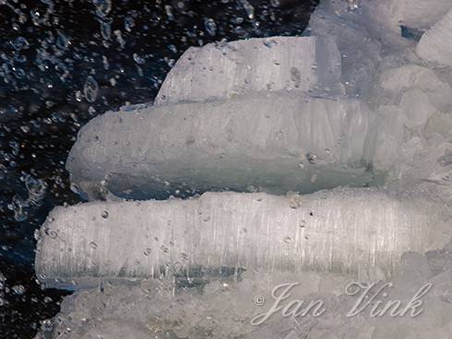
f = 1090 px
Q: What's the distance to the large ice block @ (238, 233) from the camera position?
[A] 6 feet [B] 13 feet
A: [A] 6 feet
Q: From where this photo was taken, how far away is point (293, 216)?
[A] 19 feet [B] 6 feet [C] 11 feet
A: [B] 6 feet
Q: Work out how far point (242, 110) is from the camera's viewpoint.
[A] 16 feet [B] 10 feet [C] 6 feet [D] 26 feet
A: [C] 6 feet
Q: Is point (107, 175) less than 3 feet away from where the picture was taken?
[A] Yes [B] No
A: [B] No
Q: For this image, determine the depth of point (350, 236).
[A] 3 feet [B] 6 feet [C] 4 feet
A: [B] 6 feet
